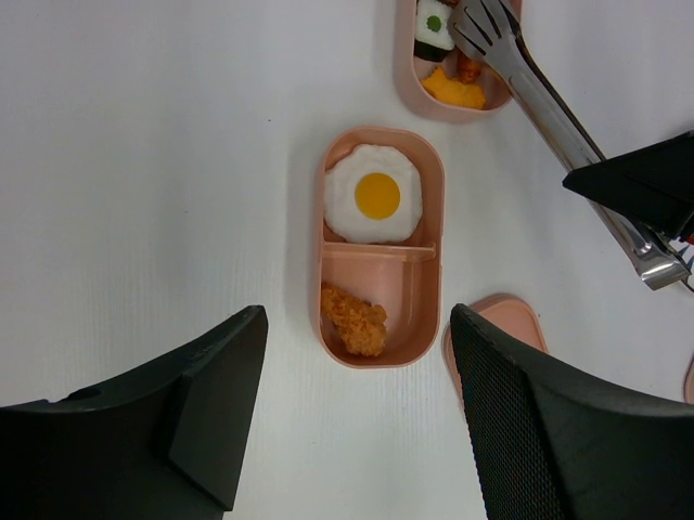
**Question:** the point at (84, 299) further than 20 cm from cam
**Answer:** yes

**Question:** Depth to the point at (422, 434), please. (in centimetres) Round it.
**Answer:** The estimated depth of the point at (422, 434) from the camera is 39 cm.

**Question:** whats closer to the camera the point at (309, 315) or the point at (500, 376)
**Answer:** Between the point at (309, 315) and the point at (500, 376), the one more in the foreground is the point at (500, 376).

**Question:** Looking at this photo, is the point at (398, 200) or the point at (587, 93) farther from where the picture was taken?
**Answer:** Of the two, the point at (398, 200) and the point at (587, 93), the farther is the point at (587, 93).

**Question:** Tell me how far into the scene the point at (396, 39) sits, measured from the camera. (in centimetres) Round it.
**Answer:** The range from the camera to the point at (396, 39) is 38 cm.

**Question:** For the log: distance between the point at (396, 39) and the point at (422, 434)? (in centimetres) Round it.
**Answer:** The Euclidean distance from the point at (396, 39) to the point at (422, 434) measures 36 cm.

